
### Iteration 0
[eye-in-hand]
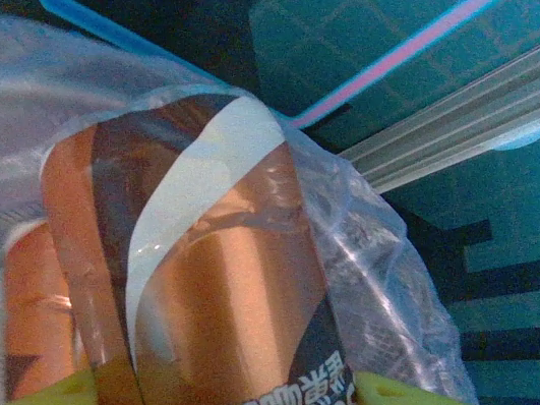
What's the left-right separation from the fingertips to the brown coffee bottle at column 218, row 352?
Around 0.3 cm left.
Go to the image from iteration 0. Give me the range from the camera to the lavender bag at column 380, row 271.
The camera is 14.4 cm from the lavender bag at column 380, row 271.
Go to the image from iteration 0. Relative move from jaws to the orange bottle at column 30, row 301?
Go 6.1 cm left, 0.5 cm up and 3.0 cm forward.

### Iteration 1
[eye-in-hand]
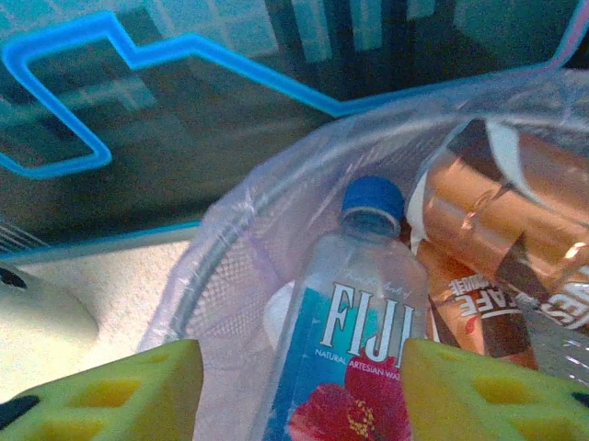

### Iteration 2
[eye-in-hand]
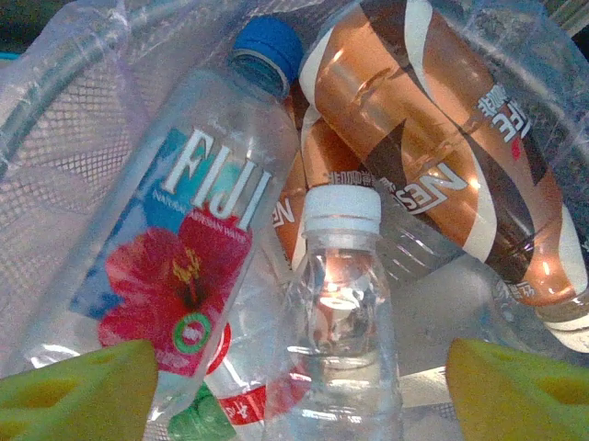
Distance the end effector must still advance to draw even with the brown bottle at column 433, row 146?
5.9 cm more.

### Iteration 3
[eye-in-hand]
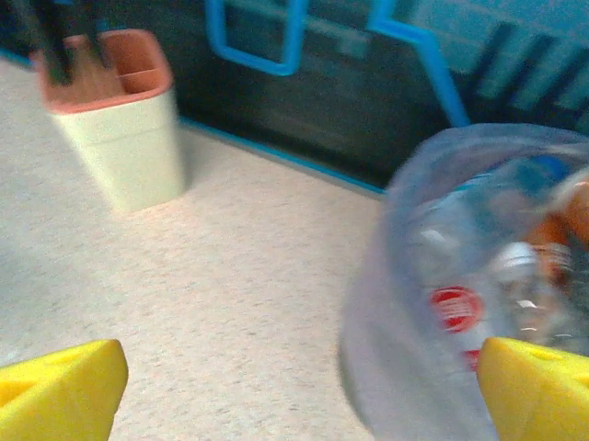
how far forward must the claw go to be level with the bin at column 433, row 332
7.9 cm more.
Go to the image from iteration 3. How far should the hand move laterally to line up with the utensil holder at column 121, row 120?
About 19.7 cm left, I think.
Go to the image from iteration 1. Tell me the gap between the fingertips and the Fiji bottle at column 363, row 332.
About 4.6 cm straight-line.
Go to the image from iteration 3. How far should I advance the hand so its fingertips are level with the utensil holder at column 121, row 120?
33.8 cm along the approach axis.
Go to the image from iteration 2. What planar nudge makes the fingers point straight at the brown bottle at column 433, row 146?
4.8 cm right and 4.0 cm up should do it.
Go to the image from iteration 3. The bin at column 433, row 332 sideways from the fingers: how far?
Roughly 7.2 cm right.
